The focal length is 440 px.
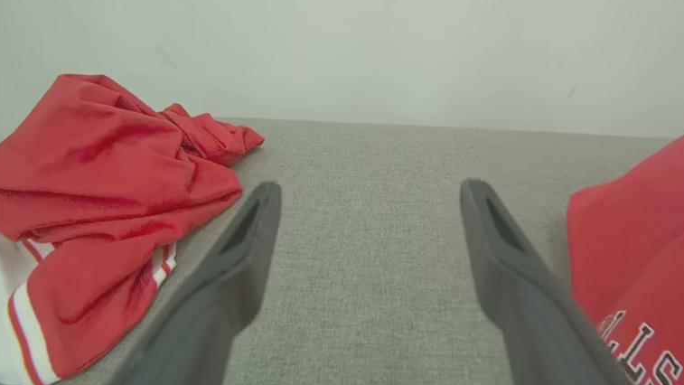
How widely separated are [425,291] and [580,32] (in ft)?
1.64

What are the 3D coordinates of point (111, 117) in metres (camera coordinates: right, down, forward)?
(-0.157, -0.052, 0.301)

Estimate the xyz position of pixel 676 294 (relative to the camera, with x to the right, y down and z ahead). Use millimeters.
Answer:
(147, 45, 181)

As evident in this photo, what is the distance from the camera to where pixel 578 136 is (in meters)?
0.44

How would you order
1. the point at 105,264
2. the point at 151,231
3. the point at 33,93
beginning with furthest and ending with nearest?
the point at 33,93 → the point at 151,231 → the point at 105,264

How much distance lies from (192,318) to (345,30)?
57.7 centimetres

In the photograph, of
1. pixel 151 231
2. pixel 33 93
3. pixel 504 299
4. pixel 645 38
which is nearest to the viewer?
pixel 504 299

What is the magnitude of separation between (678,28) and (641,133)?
0.15 metres

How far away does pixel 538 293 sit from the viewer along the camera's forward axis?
0.07 metres

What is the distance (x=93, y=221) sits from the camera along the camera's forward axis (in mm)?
272

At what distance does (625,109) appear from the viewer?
0.61 meters

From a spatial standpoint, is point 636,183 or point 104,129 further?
point 104,129

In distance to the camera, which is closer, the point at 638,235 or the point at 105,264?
the point at 638,235

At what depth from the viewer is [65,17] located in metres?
0.62

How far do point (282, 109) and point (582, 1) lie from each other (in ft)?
1.45

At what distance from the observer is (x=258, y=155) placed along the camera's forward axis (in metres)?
0.40

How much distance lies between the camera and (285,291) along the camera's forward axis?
0.849 ft

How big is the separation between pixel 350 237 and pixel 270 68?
1.336ft

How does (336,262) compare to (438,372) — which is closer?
(438,372)

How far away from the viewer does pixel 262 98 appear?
25.67 inches

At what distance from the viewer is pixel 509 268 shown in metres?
0.08

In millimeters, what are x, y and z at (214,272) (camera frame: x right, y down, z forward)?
(-23, 14, 80)

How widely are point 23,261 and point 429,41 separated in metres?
0.51
